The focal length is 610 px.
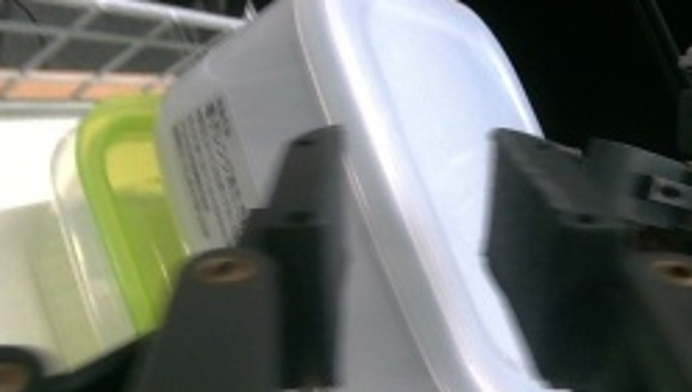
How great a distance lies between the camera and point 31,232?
0.180 metres

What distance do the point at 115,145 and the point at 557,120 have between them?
1.182 m

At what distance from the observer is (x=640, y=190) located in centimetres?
19.7

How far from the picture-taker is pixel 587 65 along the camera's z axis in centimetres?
117.3

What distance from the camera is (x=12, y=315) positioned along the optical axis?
16.5 cm

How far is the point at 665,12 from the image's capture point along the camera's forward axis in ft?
3.659

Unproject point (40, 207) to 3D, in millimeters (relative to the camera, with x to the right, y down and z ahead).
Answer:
(-91, 3, 185)

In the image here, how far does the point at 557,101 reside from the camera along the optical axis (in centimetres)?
121.3

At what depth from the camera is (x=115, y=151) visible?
15.5 cm

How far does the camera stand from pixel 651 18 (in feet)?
3.630

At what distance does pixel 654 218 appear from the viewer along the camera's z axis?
0.204 metres

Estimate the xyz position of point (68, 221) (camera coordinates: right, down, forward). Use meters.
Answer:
(-0.065, 0.006, 0.145)

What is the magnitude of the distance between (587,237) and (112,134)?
12.1 centimetres

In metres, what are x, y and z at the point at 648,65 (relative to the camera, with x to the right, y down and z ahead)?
(0.581, -0.251, 1.122)
